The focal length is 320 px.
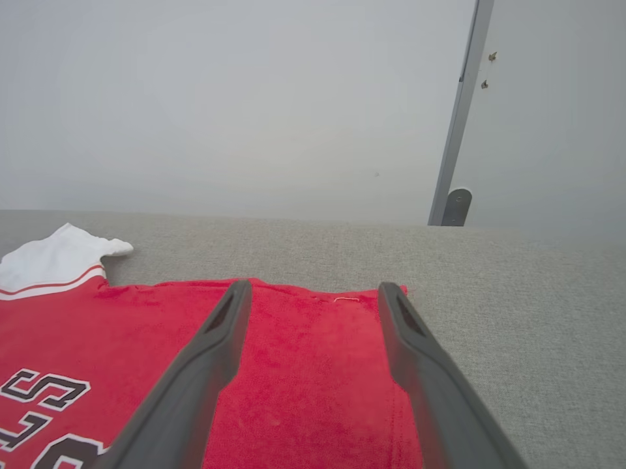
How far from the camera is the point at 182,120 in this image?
560 millimetres

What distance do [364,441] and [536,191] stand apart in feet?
2.01

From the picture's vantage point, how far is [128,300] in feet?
0.94

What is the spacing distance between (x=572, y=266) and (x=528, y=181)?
1.169 feet

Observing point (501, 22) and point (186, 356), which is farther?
point (501, 22)

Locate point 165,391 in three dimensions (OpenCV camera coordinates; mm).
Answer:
(-31, 33, 68)

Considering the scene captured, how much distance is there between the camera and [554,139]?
55.0cm

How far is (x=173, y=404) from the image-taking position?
6.6 cm

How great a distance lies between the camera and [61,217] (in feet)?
1.44

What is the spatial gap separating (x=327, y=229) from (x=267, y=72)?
0.28m

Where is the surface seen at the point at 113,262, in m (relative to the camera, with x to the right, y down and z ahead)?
(-0.210, 0.030, 0.340)

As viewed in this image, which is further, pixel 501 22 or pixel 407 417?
pixel 501 22

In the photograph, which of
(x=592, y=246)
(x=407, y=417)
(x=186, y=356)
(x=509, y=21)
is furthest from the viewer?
(x=509, y=21)

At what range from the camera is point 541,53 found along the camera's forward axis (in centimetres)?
47.5

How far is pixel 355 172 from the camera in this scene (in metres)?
0.57

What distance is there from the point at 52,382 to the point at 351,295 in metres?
0.24

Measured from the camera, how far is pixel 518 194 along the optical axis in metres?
0.62

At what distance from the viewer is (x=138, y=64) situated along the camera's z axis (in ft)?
1.67

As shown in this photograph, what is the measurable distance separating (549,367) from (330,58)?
0.44 m

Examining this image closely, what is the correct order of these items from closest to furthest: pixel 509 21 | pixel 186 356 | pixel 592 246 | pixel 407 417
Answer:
1. pixel 186 356
2. pixel 407 417
3. pixel 592 246
4. pixel 509 21

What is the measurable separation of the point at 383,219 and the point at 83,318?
48.6 centimetres

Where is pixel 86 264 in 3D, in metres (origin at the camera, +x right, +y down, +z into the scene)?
(-0.225, 0.030, 0.319)

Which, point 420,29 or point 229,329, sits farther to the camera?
point 420,29
